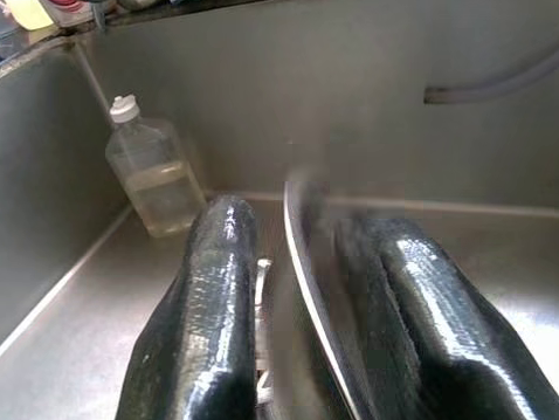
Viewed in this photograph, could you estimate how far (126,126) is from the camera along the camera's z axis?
0.478m

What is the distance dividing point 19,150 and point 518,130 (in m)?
0.470

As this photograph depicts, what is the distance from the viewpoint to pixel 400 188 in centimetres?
47.1

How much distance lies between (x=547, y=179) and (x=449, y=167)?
79 millimetres

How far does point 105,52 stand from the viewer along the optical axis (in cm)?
51.2

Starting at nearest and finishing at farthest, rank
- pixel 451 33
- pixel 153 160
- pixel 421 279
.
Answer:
pixel 421 279 < pixel 451 33 < pixel 153 160

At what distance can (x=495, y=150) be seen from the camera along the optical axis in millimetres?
410

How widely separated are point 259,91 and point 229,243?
41.1cm

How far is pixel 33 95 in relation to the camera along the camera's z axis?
0.483m

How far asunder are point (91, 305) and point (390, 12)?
15.87 inches

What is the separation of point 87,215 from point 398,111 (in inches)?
14.73

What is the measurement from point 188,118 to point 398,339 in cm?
48.9

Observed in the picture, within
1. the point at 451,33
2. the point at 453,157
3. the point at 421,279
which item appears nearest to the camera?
the point at 421,279

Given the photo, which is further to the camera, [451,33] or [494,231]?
[494,231]

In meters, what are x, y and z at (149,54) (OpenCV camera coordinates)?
(-0.138, -0.164, 0.491)

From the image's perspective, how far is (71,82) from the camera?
20.60 inches

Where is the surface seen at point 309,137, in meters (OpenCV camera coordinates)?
(0.029, -0.072, 0.476)

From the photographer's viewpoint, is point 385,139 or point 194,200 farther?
point 194,200

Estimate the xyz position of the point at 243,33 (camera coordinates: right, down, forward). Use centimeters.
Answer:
(-3.4, -16.2, 43.5)

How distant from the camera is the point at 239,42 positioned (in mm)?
443

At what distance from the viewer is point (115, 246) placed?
558mm

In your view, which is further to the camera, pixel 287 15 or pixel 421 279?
pixel 287 15

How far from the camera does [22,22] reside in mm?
547
